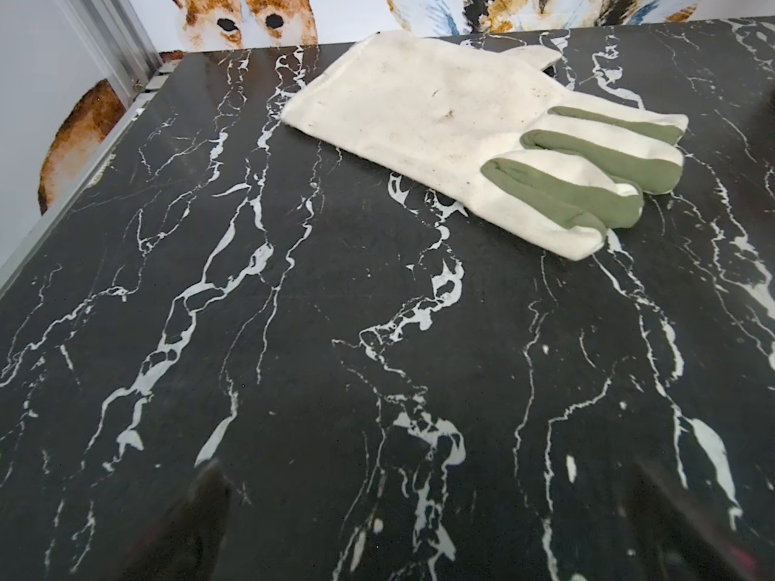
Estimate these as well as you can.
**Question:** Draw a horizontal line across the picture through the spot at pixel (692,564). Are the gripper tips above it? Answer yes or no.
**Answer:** yes

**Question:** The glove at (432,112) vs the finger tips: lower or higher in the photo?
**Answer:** higher

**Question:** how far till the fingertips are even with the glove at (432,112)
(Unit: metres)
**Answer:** 0.242 m

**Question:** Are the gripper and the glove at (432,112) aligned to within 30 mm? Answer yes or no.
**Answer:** no

